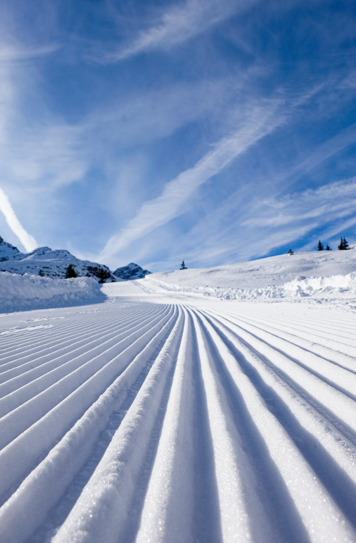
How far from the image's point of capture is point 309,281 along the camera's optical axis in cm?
998

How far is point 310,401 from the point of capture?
4.97ft

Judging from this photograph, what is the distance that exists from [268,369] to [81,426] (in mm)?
1437

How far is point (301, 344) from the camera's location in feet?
8.52

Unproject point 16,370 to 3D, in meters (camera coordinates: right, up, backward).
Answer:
(-1.48, -0.91, -2.24)

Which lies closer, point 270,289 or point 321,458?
point 321,458

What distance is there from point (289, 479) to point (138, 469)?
590 millimetres

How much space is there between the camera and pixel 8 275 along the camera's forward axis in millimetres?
10391

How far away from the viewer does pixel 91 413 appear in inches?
56.3

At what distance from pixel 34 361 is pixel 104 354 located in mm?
685

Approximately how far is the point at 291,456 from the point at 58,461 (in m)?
0.98

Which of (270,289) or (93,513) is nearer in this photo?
(93,513)

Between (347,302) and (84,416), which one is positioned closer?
(84,416)

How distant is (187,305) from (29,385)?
7.81 m

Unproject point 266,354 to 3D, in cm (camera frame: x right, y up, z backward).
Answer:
(89, -84, -247)

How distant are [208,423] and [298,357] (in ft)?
4.36

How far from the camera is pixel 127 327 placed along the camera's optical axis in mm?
4473

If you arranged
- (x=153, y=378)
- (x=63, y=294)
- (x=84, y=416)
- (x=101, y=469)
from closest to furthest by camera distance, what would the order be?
1. (x=101, y=469)
2. (x=84, y=416)
3. (x=153, y=378)
4. (x=63, y=294)

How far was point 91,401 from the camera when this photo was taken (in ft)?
5.44

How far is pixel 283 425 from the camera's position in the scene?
50.3 inches

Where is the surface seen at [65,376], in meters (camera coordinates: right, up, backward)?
(-0.94, -0.88, -2.04)

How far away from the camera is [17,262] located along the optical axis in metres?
75.8

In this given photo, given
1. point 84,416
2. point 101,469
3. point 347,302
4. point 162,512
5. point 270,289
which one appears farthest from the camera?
point 270,289
